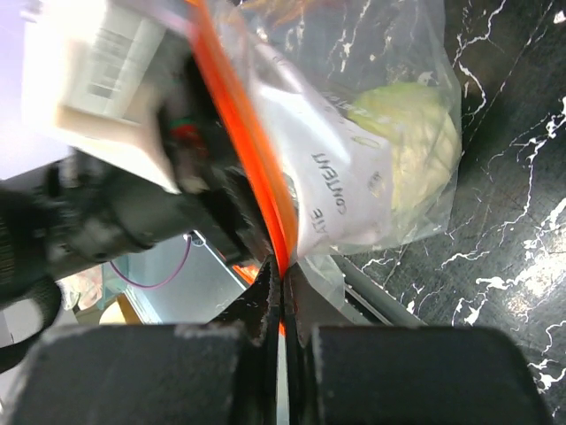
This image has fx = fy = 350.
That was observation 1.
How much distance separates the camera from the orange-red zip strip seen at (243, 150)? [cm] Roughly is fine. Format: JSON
{"estimate_cm": 12}

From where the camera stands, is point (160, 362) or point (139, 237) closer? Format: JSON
{"estimate": "point (160, 362)"}

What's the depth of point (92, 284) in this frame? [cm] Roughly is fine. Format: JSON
{"estimate_cm": 88}

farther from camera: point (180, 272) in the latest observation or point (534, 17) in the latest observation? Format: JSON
{"estimate": "point (180, 272) in the latest observation"}

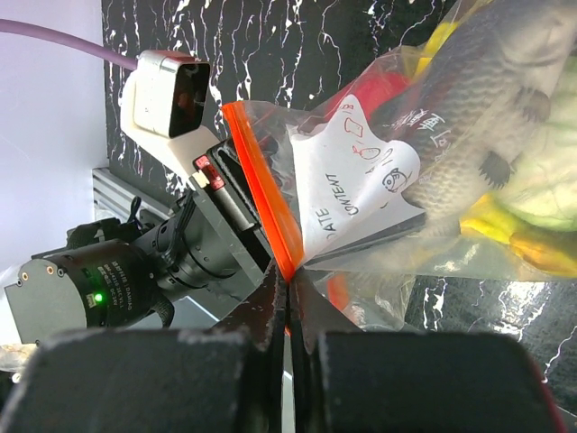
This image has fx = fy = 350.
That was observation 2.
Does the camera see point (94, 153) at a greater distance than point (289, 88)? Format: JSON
{"estimate": true}

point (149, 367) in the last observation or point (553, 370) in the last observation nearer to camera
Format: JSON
{"estimate": "point (149, 367) in the last observation"}

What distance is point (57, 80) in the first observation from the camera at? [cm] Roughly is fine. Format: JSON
{"estimate_cm": 10}

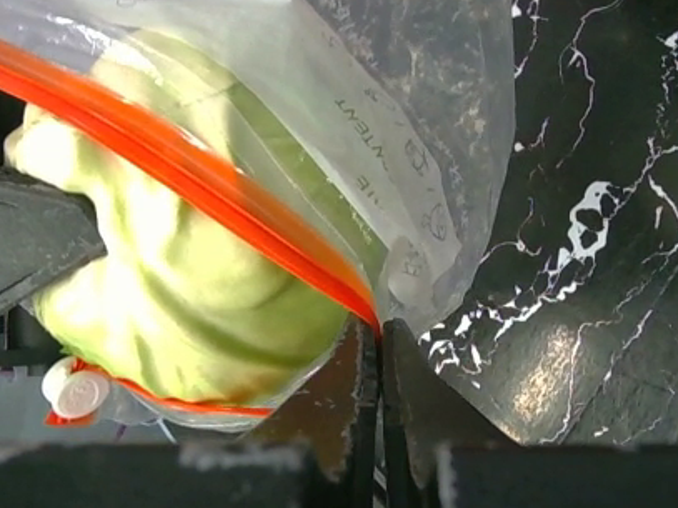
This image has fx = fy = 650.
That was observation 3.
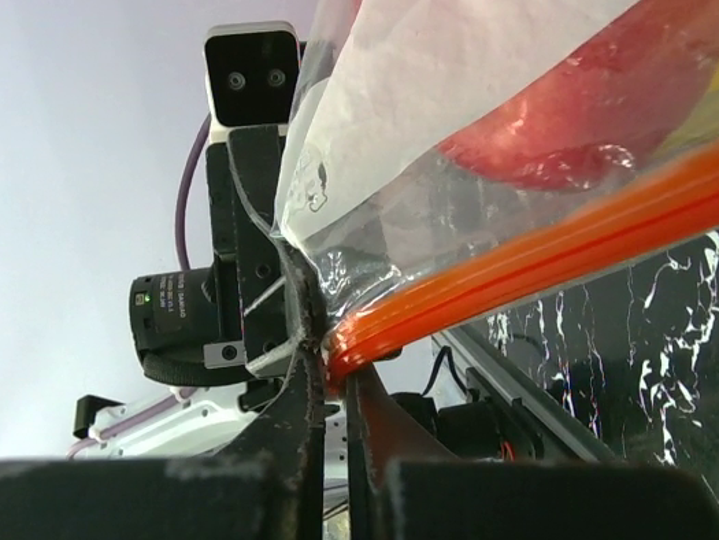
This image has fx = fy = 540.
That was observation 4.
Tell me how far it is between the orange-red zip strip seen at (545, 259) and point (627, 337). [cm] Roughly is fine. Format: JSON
{"estimate_cm": 29}

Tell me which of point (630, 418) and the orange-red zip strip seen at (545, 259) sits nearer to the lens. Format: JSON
{"estimate": "orange-red zip strip seen at (545, 259)"}

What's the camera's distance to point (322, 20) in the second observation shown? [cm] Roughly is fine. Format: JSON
{"estimate_cm": 35}

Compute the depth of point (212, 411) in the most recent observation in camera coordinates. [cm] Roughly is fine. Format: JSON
{"estimate_cm": 37}

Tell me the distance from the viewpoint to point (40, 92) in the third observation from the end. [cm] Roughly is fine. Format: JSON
{"estimate_cm": 64}

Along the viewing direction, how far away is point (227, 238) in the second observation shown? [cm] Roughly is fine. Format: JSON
{"estimate_cm": 21}

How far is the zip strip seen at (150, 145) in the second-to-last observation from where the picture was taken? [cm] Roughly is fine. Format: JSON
{"estimate_cm": 13}

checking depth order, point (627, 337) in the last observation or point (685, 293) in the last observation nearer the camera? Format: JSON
{"estimate": "point (685, 293) in the last observation"}

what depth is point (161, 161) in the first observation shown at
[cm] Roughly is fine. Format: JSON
{"estimate_cm": 14}

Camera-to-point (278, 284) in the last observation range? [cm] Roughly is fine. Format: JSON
{"estimate_cm": 19}

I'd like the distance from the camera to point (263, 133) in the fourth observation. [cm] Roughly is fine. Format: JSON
{"estimate_cm": 22}

